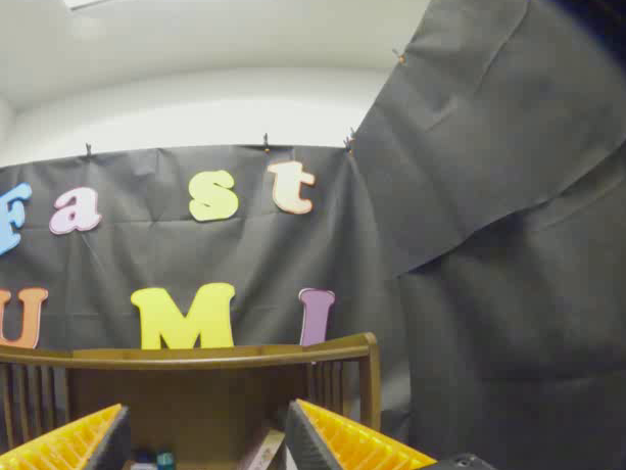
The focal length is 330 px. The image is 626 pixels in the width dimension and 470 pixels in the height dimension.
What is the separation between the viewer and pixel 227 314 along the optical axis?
97.1cm

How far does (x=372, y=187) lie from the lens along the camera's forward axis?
1.246 m

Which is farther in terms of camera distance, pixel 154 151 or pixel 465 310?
pixel 154 151

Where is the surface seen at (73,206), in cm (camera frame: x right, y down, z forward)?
(-84.3, -14.7, 95.4)

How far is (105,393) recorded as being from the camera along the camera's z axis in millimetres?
507

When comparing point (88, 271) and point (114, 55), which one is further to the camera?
point (114, 55)

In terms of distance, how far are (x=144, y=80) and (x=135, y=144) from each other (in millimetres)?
1043

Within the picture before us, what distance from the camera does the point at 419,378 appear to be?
88.0 cm

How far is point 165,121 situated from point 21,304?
1.330 metres

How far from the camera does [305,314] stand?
103.9cm

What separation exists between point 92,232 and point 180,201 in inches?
13.31

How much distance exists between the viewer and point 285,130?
65.48 inches

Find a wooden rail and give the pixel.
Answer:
(171,354)

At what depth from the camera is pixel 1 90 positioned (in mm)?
1328

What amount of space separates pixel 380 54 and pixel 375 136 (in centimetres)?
138.8

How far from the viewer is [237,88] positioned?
5.927 feet

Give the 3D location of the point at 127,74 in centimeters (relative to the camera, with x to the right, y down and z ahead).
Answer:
(-111.1, -132.9, 172.4)

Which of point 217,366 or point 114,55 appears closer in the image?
point 217,366
